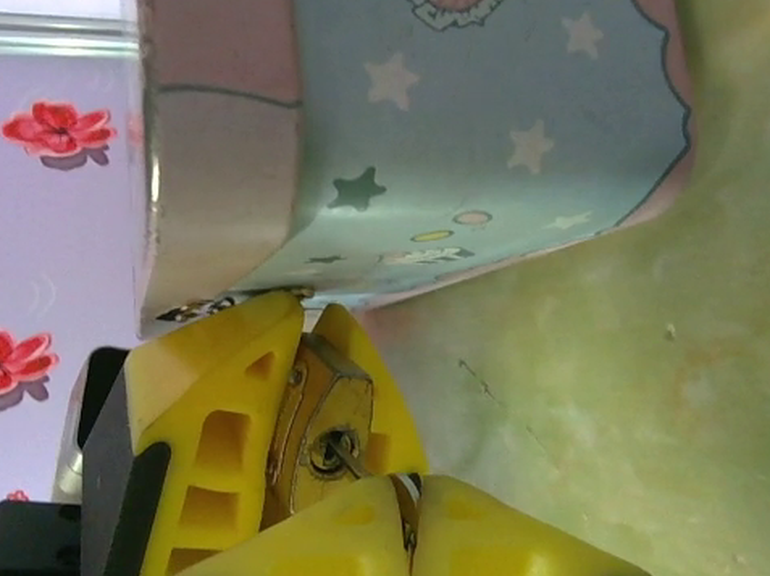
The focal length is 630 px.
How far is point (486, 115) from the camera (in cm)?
7.9
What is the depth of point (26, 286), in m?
0.683
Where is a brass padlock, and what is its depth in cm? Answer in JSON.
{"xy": [336, 405], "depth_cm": 11.1}
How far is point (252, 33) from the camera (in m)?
0.069
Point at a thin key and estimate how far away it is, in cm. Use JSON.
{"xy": [346, 454], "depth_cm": 11.4}
